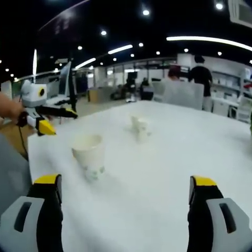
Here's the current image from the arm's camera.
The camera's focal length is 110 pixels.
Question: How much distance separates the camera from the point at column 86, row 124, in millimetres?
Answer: The point at column 86, row 124 sits about 615mm away.

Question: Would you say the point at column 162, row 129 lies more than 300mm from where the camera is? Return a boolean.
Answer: True

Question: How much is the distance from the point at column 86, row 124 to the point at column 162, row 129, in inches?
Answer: My estimate is 16in.

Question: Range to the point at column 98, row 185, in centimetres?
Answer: About 23cm from the camera.

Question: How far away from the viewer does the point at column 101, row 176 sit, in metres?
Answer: About 0.24m from the camera.

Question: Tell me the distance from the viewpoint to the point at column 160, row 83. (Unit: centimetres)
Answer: The point at column 160, row 83 sits about 219cm away.

